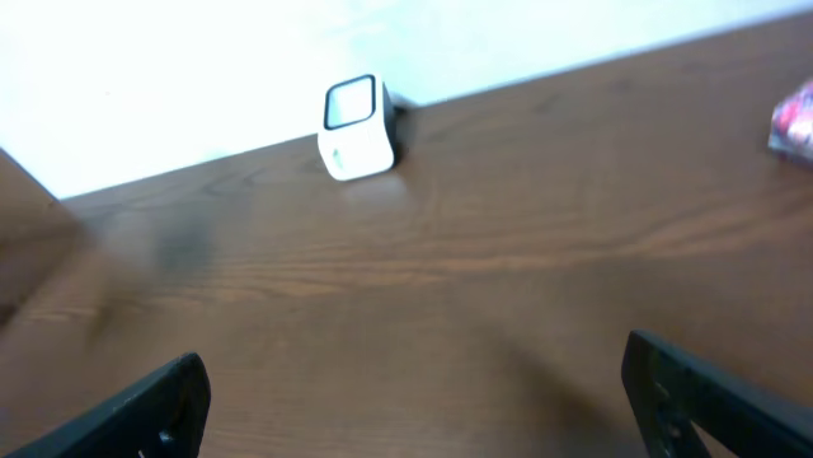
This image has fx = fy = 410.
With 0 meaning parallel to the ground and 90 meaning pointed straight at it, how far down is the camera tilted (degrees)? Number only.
38
